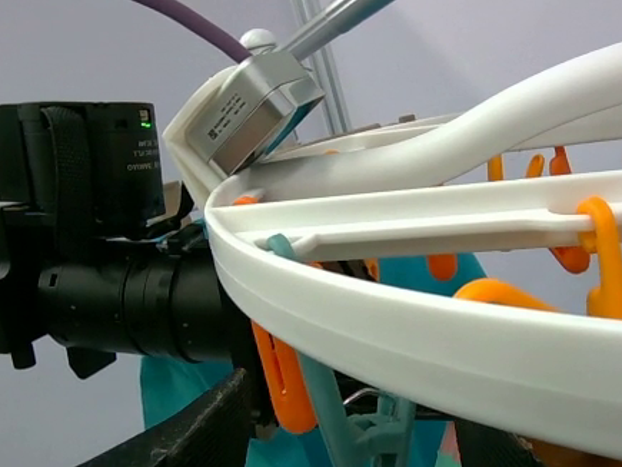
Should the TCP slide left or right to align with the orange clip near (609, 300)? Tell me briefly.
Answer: From what I can see, right.
